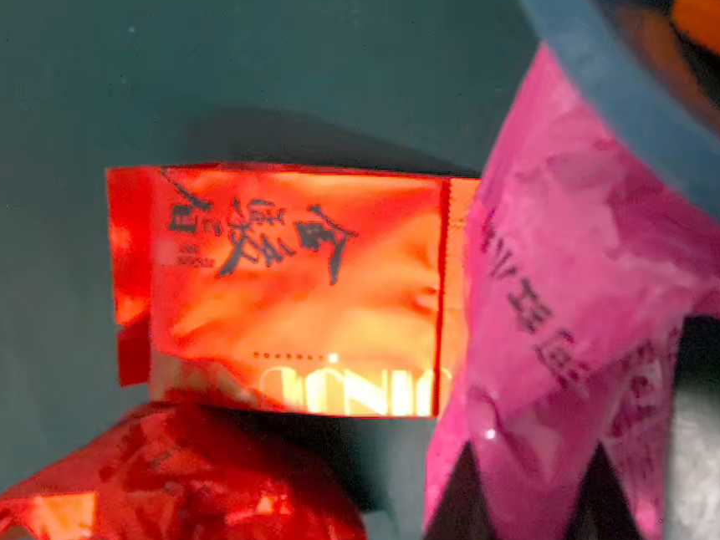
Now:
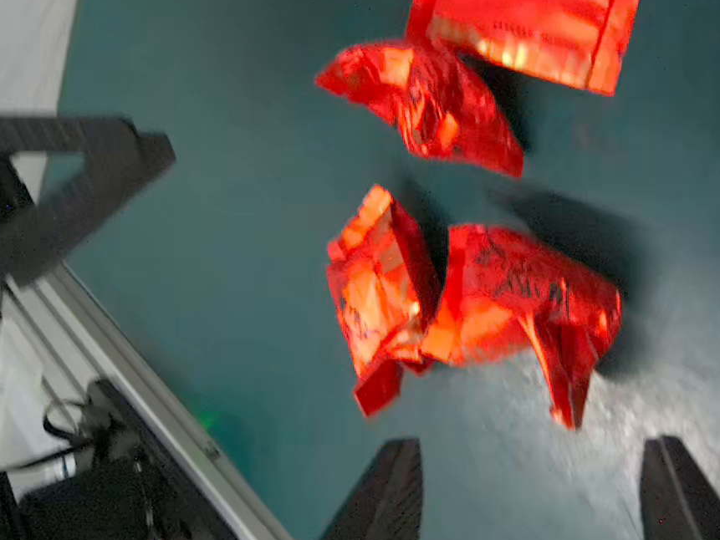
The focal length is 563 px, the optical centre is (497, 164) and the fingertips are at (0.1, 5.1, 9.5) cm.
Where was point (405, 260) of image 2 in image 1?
out of view
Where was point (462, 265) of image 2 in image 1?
out of view
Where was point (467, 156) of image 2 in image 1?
out of view
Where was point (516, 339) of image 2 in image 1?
out of view
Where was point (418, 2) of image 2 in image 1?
[125, 313]
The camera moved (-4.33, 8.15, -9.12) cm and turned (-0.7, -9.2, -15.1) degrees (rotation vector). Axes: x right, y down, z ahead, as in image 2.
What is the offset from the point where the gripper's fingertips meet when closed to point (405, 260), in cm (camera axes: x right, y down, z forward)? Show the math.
In image 1: out of view, so can't triangulate
Depth by eye ≈ 24.6 cm
Right of the camera ≈ -4.0 cm
Down from the camera ≈ 3.9 cm
Offset = (right, down, depth) - fingertips = (-4.0, 3.9, 24.6) - (0.1, 5.1, 9.5) = (-4.1, -1.2, 15.1) cm
If I closed now, would that point be between the fingertips? no
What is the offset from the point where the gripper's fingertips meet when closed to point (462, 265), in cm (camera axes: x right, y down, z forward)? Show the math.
In image 1: out of view, so can't triangulate
Depth by eye ≈ 20.5 cm
Right of the camera ≈ -1.3 cm
Down from the camera ≈ 3.4 cm
Offset = (right, down, depth) - fingertips = (-1.3, 3.4, 20.5) - (0.1, 5.1, 9.5) = (-1.4, -1.7, 11.0) cm
If I closed now, would that point be between the fingertips? no
